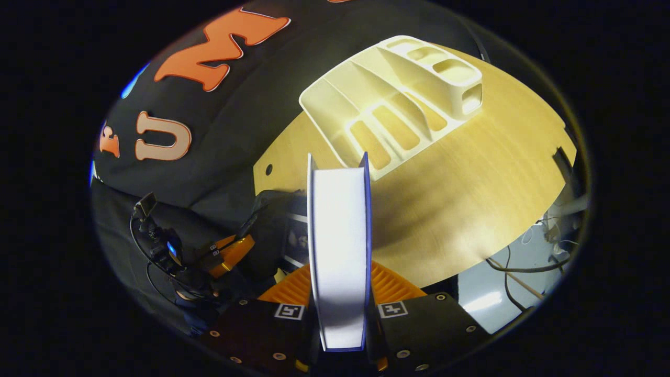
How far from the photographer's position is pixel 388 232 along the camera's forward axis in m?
0.334

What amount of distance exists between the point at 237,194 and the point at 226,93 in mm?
709

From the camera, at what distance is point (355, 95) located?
35.7 centimetres

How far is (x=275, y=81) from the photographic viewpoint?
41.8 centimetres

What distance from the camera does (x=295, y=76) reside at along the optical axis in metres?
0.429

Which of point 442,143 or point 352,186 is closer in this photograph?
point 352,186

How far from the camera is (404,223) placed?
1.038ft

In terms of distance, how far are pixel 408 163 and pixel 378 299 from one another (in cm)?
31.8

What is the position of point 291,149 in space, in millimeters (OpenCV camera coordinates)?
(-174, -192, 619)

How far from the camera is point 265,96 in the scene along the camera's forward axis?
463 millimetres

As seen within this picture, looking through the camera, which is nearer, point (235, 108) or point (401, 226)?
point (401, 226)

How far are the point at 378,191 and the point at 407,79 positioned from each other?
331mm

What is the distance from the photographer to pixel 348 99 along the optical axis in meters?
0.365

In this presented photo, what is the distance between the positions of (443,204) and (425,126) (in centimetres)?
19.7

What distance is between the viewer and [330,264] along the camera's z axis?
0.086 metres

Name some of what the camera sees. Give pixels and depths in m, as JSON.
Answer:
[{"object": "book", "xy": [340, 251], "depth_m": 0.086}, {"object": "bookshelf", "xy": [392, 99], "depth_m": 0.375}]

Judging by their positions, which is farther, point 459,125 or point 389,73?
point 389,73

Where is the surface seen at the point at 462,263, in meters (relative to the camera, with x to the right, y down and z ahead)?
(0.238, 0.151, 0.223)
